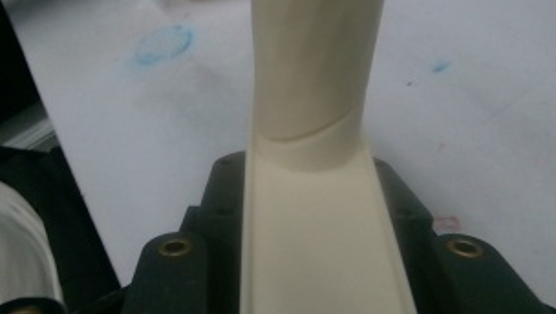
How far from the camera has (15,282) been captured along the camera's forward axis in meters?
0.259

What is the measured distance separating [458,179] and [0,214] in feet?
1.090

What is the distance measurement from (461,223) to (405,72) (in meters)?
0.105

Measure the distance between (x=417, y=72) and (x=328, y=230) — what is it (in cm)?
19.9

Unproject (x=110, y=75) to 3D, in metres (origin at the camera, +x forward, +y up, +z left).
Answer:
(0.315, 0.065, 0.134)

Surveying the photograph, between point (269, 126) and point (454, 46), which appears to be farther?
point (454, 46)

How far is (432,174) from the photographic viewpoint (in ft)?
0.687

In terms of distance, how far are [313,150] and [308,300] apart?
0.117 ft

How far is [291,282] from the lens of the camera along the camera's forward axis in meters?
0.070

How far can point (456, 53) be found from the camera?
25.3 cm

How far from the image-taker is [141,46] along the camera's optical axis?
32.7 cm

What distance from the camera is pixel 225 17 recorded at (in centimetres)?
32.5

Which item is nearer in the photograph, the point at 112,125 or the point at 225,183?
the point at 225,183

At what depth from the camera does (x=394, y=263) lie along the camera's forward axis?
7.3 cm

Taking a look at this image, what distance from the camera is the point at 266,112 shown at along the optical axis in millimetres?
92

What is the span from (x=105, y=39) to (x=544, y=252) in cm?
34.8

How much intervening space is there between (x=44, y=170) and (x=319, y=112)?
341mm

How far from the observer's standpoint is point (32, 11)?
39.5 cm

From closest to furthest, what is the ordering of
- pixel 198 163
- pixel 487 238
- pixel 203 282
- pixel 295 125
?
pixel 203 282 < pixel 295 125 < pixel 487 238 < pixel 198 163

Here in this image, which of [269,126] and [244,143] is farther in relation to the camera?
[244,143]

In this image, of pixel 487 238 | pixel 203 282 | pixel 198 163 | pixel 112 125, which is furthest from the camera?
pixel 112 125

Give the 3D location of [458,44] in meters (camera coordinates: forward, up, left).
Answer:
(0.257, 0.071, -0.114)

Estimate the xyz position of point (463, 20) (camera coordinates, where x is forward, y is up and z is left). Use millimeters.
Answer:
(268, 90, -122)
